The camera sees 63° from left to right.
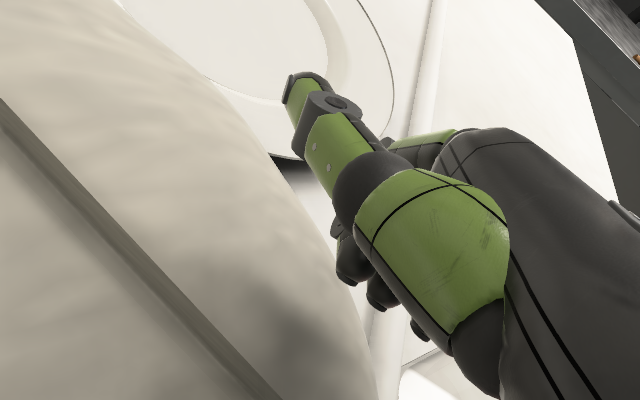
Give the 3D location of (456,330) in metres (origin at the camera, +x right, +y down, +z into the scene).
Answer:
(0.025, 0.024, 0.098)

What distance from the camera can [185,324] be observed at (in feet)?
0.543

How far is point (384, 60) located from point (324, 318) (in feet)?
0.910

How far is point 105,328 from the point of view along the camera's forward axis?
153 mm

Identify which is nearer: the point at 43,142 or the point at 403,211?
the point at 403,211

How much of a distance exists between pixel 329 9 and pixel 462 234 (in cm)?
36.4

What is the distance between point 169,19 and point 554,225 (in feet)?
0.918

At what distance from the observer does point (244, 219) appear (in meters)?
0.212

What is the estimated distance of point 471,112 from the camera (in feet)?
1.989

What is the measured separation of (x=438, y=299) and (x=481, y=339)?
1.1cm

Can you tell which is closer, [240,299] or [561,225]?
[561,225]

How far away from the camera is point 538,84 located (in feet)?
2.704

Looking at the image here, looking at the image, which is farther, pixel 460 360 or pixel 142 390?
pixel 142 390

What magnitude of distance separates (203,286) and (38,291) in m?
0.051

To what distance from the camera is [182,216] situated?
0.193m

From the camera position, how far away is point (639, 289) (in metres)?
0.075

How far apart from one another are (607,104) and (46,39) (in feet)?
5.511

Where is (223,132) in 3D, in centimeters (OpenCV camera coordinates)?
(-4.4, -3.1, 23.9)

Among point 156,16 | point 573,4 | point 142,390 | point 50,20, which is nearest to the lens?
point 142,390

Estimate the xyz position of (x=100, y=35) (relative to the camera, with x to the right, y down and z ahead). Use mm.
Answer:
(-94, -70, 225)

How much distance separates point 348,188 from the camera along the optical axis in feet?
0.401

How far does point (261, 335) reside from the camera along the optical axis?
183mm

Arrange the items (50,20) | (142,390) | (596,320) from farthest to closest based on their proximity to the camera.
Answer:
1. (50,20)
2. (142,390)
3. (596,320)
